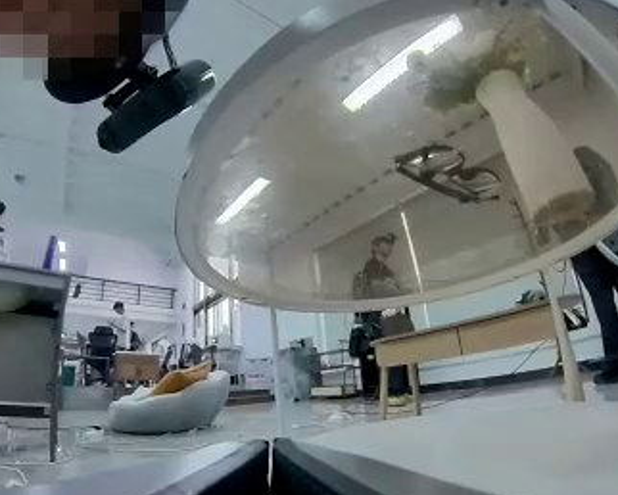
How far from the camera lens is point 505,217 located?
0.336 metres

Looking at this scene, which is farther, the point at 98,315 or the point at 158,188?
the point at 98,315

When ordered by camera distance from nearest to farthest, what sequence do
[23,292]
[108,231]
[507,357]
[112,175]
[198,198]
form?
[198,198] < [23,292] < [507,357] < [112,175] < [108,231]

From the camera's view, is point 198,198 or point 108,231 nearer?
point 198,198

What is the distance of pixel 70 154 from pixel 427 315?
15.568ft

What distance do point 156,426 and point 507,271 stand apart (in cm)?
189.4

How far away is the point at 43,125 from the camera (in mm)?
2286

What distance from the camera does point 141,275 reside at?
5071 mm

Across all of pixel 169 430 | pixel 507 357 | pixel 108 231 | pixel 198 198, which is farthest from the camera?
pixel 108 231

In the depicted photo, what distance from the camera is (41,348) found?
101.7 cm

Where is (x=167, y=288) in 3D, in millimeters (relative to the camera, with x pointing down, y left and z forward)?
(761, 2795, 5286)

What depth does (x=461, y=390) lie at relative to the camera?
253.5 centimetres

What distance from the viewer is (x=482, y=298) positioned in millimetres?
3089

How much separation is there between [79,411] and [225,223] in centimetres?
378.2

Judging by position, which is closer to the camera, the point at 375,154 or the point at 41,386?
the point at 375,154

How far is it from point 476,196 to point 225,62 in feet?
8.930

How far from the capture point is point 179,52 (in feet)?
7.069

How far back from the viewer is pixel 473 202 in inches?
12.00

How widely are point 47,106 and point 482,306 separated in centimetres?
507.4

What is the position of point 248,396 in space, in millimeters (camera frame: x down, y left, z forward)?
(2279, 910, 3988)

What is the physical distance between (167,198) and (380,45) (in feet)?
13.915

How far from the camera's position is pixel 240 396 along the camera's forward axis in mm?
3932

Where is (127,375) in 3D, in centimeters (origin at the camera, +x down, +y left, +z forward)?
(155.4, 228.5, 297.4)
